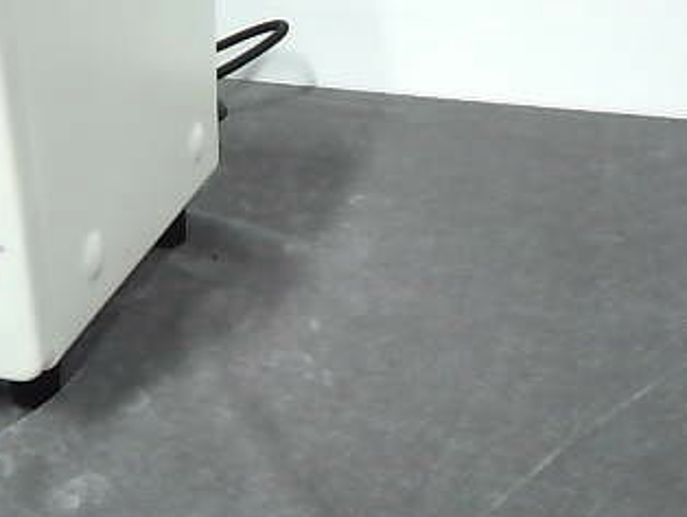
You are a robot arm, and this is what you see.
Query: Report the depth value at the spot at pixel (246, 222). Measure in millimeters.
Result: 516 mm
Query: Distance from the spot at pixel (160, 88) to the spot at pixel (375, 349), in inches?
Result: 5.5 in
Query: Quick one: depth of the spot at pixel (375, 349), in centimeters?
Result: 41.0 cm
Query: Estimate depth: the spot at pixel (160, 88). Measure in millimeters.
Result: 407 mm
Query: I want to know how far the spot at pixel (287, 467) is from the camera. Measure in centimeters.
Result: 33.6 cm
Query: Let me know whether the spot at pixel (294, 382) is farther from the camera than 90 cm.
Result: no
